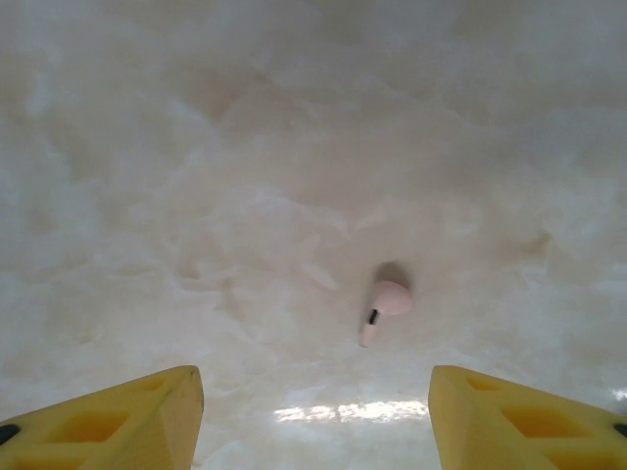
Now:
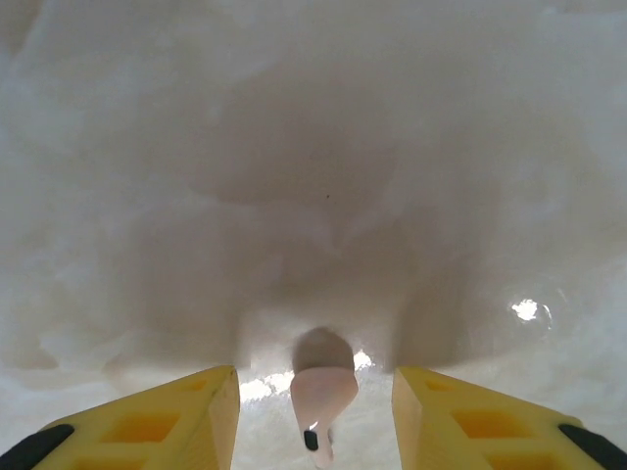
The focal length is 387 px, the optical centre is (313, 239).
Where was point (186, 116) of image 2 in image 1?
[284, 158]
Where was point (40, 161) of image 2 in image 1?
[215, 172]
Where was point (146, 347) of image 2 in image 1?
[244, 275]
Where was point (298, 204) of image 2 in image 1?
[332, 208]
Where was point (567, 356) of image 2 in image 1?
[485, 326]
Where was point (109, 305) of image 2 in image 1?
[230, 249]
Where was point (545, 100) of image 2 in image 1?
[468, 167]
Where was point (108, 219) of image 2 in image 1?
[239, 204]
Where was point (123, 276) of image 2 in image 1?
[240, 234]
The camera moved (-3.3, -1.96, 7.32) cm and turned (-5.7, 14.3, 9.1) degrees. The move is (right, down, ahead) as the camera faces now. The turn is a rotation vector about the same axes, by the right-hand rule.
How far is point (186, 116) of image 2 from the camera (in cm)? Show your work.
Match in image 1: (284, 158)
Lens distortion: small
Corrected for the turn = (284, 158) rotated by (5.7, -14.3, -9.1) degrees = (164, 125)
Parallax in x = 164 - 186 = -22 px
Pixels from centre = 164 - 313 = -149 px
Depth = (focal length * move right - pixels from centre * move ahead) / parallax = (387 * (-3.3) - (-149) * 7.32) / (-22) = (-1277.1 - (-1090.68)) / (-22) = -186.42 / (-22) = 8.5 cm
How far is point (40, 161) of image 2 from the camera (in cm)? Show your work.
Match in image 1: (215, 172)
Lens distortion: small
Corrected for the turn = (215, 172) rotated by (5.7, -14.3, -9.1) degrees = (85, 149)
Parallax in x = 85 - 40 = 45 px
Pixels from centre = 85 - 313 = -228 px
Depth = (focal length * move right - pixels from centre * move ahead) / parallax = (387 * (-3.3) - (-228) * 7.32) / 45 = (-1277.1 - (-1668.96)) / 45 = 391.86 / 45 = 8.7 cm
